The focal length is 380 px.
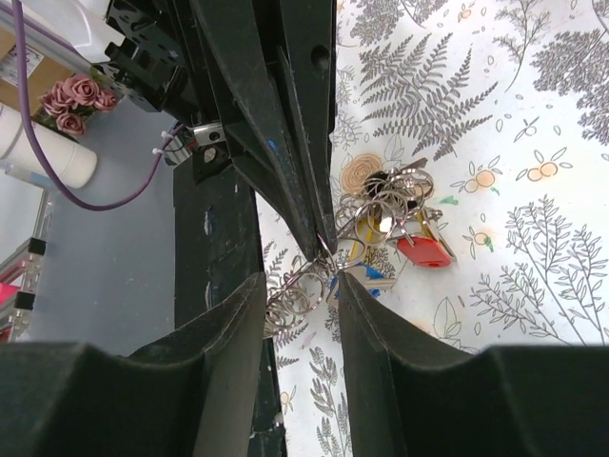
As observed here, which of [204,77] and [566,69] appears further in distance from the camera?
[566,69]

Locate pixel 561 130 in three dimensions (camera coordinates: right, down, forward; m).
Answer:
(0.163, -0.064, 0.234)

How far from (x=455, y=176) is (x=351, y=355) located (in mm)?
201

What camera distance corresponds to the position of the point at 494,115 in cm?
26.4

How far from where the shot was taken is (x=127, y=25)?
26.6 cm

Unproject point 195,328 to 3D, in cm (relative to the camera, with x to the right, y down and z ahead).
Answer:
(-2.6, 2.3, 8.8)

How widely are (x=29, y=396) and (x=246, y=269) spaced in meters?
0.331

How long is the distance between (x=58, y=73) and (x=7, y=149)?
28.6 cm

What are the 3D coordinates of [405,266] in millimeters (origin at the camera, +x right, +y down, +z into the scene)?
(71, 24, 265)

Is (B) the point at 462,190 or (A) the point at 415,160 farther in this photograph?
(A) the point at 415,160

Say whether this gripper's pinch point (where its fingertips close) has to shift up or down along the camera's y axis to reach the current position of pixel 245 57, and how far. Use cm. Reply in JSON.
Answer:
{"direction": "up", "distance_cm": 8.6}

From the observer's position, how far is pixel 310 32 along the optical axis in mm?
143

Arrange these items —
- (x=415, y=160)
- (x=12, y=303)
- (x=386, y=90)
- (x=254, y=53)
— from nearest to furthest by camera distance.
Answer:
(x=254, y=53) < (x=415, y=160) < (x=386, y=90) < (x=12, y=303)

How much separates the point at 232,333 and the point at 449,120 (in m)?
0.259

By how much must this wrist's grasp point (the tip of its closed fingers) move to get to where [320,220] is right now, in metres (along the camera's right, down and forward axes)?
(0.008, -0.024, 0.006)

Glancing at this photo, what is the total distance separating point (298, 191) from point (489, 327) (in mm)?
150

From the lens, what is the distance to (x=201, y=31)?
14.7 centimetres

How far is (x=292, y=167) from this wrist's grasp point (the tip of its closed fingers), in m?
0.046

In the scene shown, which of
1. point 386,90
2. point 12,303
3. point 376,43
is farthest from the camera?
point 12,303

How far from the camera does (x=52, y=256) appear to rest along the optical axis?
2.171ft

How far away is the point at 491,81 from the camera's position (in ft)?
0.899

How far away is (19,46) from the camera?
0.332 metres

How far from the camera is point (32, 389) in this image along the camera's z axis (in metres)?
0.031

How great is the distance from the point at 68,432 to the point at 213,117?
0.184 metres

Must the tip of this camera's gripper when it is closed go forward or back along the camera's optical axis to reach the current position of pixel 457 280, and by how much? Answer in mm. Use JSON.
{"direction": "forward", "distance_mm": 92}

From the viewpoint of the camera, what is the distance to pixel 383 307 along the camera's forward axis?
4.13 inches

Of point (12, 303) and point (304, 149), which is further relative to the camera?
point (12, 303)
